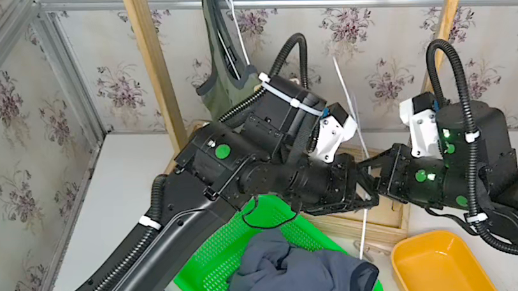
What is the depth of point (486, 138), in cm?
46.7
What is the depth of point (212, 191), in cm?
43.9
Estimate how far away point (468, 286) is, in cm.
94.6
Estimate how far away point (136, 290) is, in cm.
42.2
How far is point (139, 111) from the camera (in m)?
1.219
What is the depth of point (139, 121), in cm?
124.2
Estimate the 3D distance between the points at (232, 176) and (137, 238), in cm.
10.8
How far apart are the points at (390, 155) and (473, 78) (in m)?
0.706
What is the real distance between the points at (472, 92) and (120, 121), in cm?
92.6
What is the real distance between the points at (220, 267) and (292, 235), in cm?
16.5
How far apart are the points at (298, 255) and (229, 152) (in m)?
0.450
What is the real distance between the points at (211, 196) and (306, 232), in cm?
52.3
